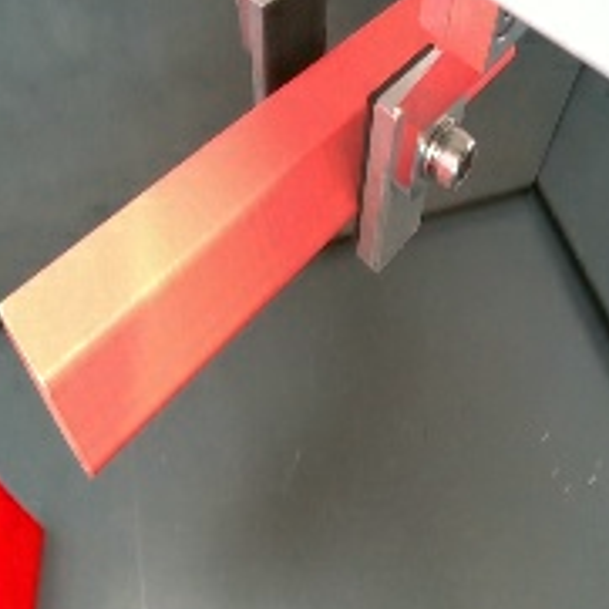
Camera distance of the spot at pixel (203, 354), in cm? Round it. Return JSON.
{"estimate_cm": 13}
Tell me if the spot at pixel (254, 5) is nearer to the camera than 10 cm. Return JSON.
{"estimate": false}
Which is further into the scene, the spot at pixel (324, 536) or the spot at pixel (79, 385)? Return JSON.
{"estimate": "spot at pixel (324, 536)"}
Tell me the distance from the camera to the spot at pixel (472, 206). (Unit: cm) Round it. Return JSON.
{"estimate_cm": 32}
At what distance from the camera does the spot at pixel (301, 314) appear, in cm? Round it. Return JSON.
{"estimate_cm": 29}
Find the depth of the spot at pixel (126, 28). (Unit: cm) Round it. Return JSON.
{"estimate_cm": 26}
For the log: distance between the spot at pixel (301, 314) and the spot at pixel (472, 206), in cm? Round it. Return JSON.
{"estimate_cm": 12}
